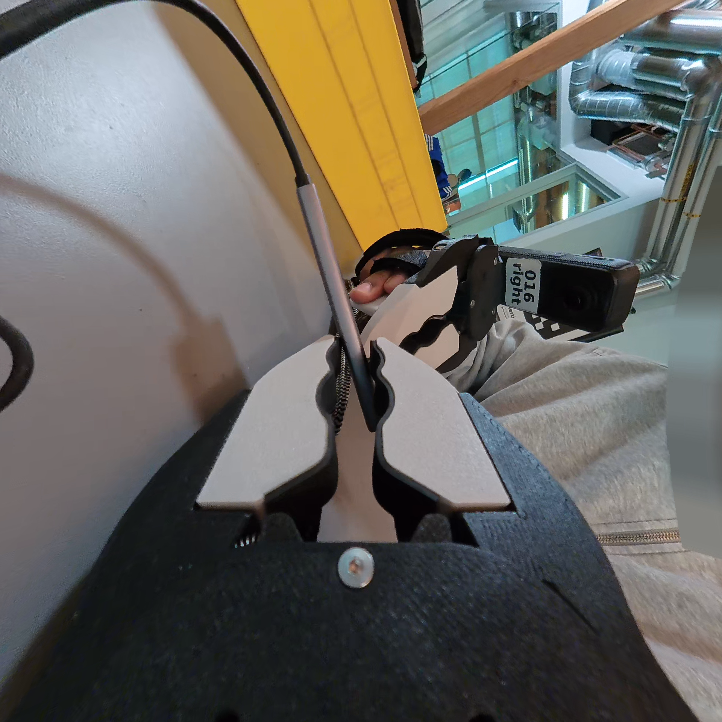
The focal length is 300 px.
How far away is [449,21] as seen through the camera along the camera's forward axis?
4669 mm

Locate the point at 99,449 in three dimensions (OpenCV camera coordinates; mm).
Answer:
(-64, 22, 75)

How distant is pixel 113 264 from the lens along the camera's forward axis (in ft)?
0.296

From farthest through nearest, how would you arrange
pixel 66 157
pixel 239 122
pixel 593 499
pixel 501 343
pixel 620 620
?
pixel 501 343, pixel 593 499, pixel 239 122, pixel 66 157, pixel 620 620

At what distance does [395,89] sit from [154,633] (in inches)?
13.40

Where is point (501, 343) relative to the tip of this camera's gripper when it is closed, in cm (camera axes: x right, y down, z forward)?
(21.2, -1.7, 30.9)

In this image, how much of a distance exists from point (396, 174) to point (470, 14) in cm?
682.6

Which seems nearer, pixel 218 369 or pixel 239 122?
pixel 218 369

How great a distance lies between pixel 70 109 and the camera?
0.091 metres

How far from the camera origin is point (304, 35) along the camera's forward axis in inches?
9.12

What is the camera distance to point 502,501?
64 millimetres

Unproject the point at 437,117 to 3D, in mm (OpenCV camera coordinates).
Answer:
(585, -1850, 2305)

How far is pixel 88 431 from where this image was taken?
0.241ft

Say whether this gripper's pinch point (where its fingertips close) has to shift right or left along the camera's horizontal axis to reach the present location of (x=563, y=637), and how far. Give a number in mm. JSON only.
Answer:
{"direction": "right", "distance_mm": 30}

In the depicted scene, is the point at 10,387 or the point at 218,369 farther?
the point at 218,369

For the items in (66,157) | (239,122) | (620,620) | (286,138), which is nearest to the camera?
(620,620)

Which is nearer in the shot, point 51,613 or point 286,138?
point 51,613

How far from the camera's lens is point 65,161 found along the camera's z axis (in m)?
0.086

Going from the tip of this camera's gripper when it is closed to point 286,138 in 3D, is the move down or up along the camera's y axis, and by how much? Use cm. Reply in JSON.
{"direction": "up", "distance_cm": 7.3}

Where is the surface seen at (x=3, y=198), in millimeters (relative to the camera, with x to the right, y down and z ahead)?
(-84, -38, 71)

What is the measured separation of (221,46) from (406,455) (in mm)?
263

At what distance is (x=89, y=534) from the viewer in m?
0.068

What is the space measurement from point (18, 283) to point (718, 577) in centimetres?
41.8

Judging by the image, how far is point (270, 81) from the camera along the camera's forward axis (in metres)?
0.247

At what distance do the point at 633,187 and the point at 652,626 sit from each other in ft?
12.359

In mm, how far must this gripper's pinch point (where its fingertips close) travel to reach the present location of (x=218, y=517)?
96
